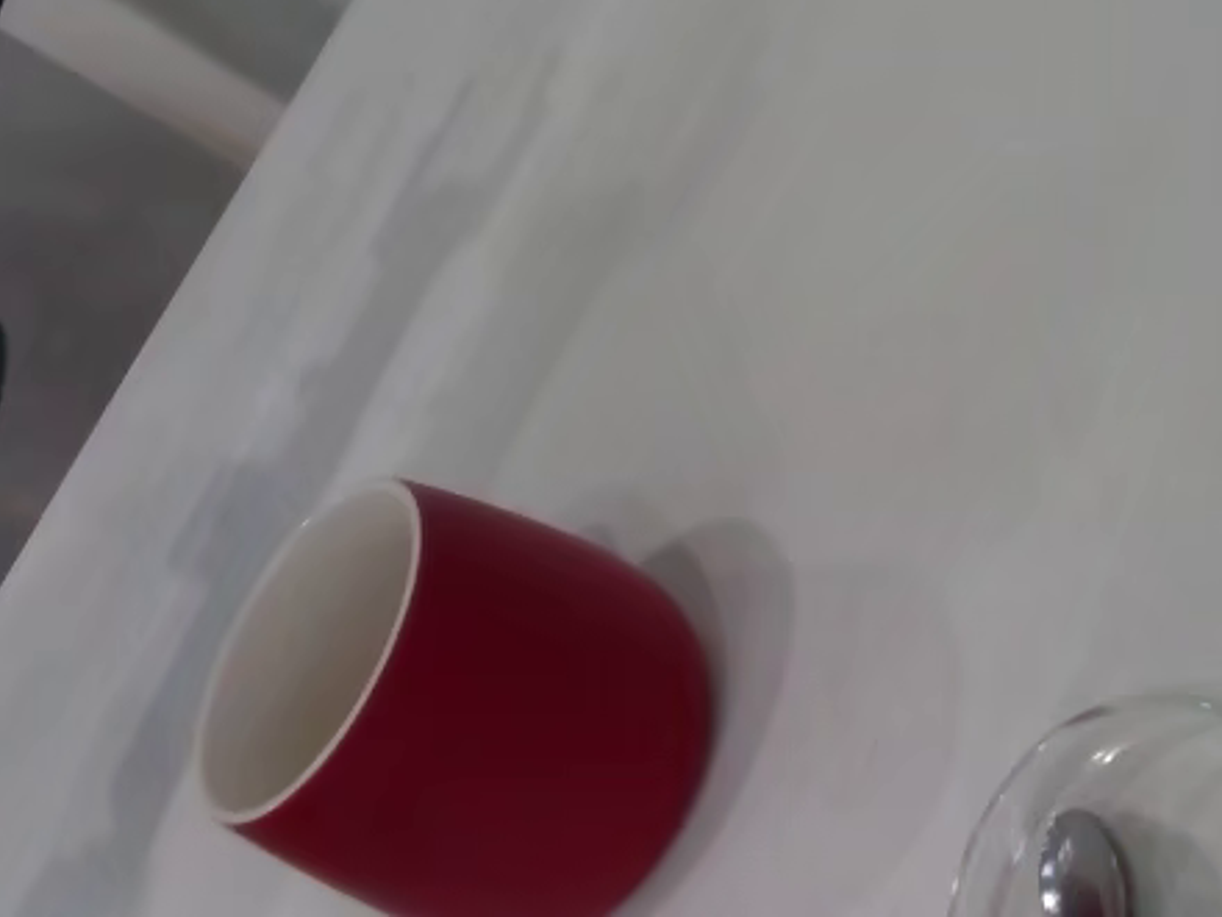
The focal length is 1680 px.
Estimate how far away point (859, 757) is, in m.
0.35
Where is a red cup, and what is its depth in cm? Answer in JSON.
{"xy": [454, 721], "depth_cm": 33.7}
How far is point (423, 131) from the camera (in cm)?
71.8
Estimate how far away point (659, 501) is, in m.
0.45
